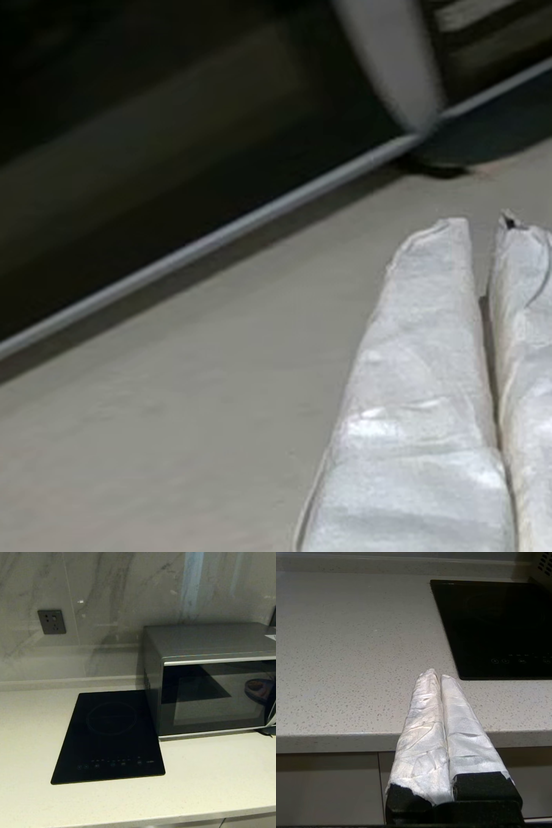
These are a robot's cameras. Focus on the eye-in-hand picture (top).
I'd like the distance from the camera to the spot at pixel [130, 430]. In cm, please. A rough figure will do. Estimated at 53 cm.
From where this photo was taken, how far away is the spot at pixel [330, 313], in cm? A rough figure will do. About 53 cm.
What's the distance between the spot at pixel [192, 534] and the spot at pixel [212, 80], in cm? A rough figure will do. Around 21 cm, point to point.
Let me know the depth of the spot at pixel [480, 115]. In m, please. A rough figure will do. Its depth is about 0.55 m.
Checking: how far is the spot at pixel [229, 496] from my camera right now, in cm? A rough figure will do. Estimated at 48 cm.
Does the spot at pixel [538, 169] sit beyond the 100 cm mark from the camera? No.
